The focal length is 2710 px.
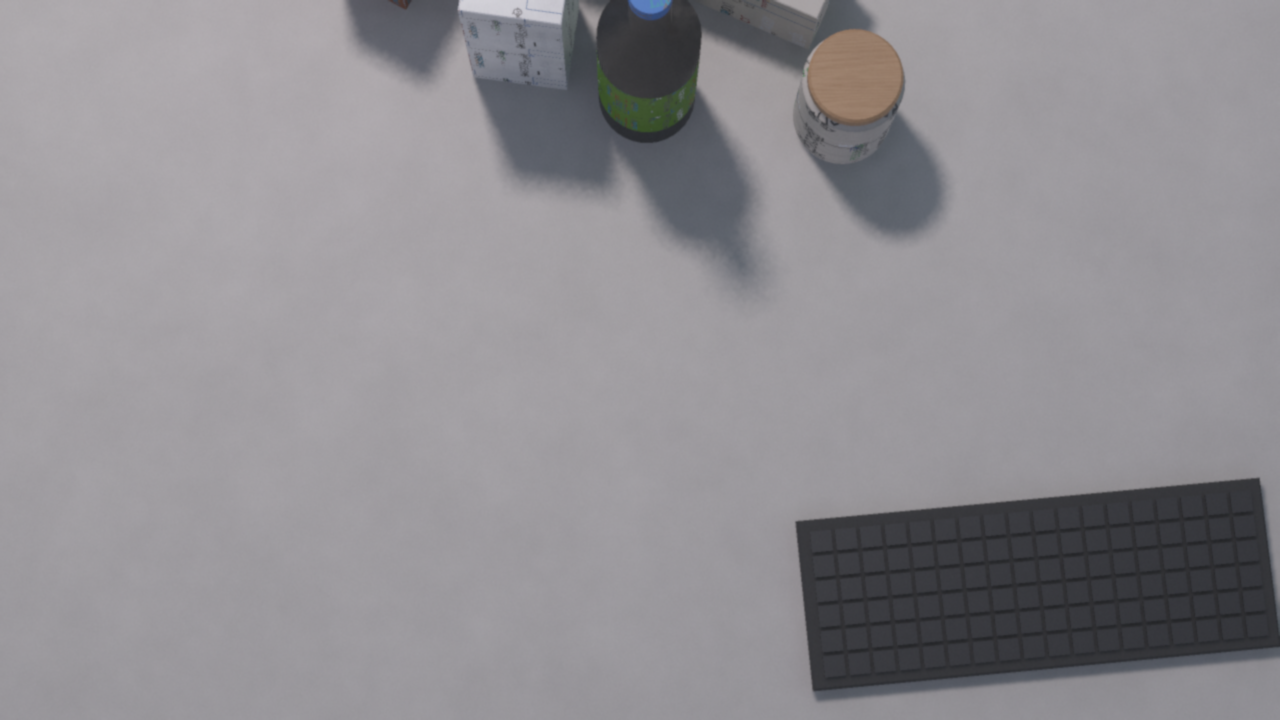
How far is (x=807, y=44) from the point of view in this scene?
2119mm

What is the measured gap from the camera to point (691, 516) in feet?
6.83

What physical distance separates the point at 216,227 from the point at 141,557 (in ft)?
0.86

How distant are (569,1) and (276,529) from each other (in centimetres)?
46.3

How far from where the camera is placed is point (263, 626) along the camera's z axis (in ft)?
6.78

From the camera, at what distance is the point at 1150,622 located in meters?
2.06

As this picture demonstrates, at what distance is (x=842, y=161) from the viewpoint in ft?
6.91

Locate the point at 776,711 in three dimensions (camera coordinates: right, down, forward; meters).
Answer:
(0.104, 0.268, 2.061)

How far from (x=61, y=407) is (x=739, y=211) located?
0.55 metres

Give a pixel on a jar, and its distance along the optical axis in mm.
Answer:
(848, 96), 1986 mm

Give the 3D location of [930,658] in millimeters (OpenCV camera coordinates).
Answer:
(220, 226, 2051)

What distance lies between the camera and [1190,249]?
6.930 feet

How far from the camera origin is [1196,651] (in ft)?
6.74

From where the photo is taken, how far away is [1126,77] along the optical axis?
2.13 meters

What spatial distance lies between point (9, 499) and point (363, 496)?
0.27 metres
